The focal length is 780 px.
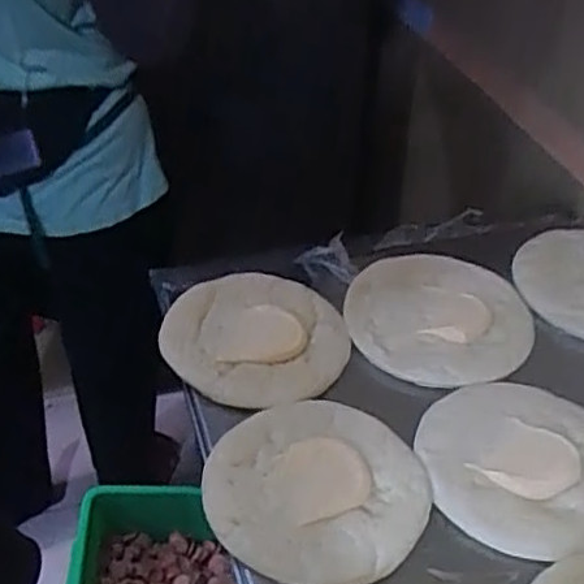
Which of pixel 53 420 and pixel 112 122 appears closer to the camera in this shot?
pixel 112 122

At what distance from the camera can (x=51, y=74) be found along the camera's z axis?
1008 mm

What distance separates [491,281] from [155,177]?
509 mm

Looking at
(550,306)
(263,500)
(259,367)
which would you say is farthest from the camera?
(550,306)

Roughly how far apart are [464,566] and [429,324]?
28.7cm

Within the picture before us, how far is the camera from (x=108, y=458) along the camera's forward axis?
74.81 inches

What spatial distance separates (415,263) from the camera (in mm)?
942

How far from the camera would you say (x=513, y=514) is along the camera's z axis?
68.3 cm

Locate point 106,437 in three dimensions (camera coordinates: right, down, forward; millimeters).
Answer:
(-460, 360, 1884)

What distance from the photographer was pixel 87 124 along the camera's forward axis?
3.464 ft

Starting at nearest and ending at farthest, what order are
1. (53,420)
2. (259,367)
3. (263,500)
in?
(263,500)
(259,367)
(53,420)

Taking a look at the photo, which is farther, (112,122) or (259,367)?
(112,122)

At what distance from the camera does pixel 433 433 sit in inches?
29.14

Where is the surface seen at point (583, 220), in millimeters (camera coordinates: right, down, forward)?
(377, -91, 1035)

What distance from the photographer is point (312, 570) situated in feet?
2.08

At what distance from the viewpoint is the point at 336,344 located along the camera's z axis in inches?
33.41

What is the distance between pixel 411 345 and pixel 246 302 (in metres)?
0.19

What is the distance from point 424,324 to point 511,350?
9.7 cm

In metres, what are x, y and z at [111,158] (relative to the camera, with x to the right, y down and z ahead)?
(-0.249, -0.184, 1.074)

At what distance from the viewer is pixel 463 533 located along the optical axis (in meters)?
0.68

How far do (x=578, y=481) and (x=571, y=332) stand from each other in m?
0.23

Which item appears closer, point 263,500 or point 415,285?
point 263,500

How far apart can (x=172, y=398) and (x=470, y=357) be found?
1073 millimetres
